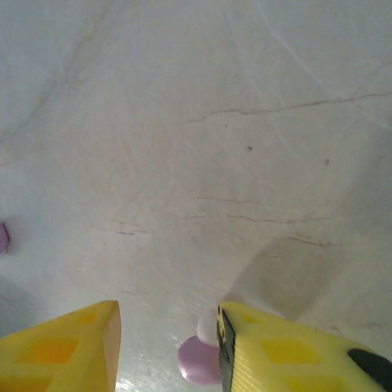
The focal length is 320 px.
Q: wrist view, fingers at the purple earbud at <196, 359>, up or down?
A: down
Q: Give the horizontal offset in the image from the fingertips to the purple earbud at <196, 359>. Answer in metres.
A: right by 0.010 metres
